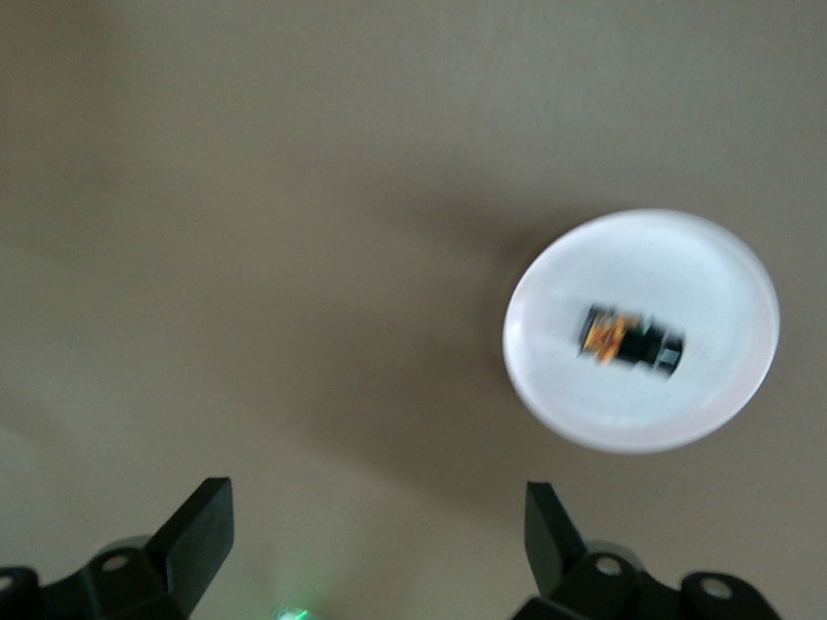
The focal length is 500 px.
Operator: Can I get the width of the white plate at column 667, row 265, in inches? Just the number.
Robot: 7.3
Operator: Tell me the distance from the viewpoint to the white plate at column 667, row 265. Use inches. Just the number.
Robot: 13.7
